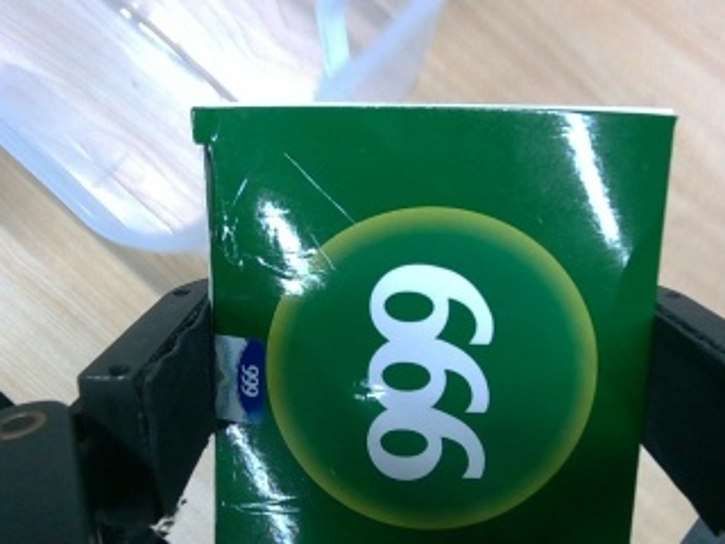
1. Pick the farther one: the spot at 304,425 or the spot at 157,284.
The spot at 157,284.
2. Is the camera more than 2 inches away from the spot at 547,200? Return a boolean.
True
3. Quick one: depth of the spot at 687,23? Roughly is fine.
11 inches.
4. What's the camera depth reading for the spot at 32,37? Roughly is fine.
11 inches.
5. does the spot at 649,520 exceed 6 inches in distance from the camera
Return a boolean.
True
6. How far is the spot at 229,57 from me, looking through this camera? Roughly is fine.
11 inches.
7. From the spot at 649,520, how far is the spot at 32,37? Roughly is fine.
17 inches.
